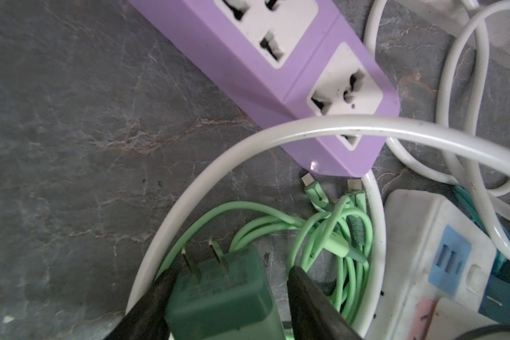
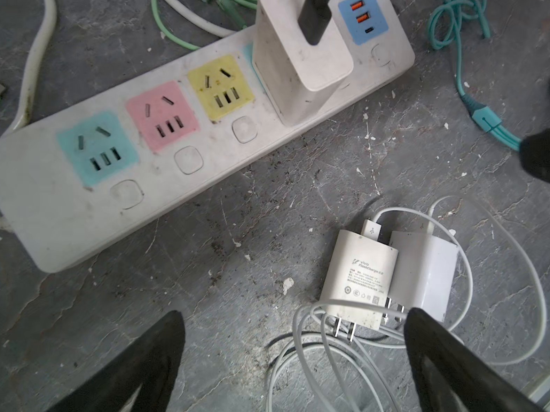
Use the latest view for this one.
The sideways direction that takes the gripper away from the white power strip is right.
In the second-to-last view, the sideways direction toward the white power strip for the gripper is right.
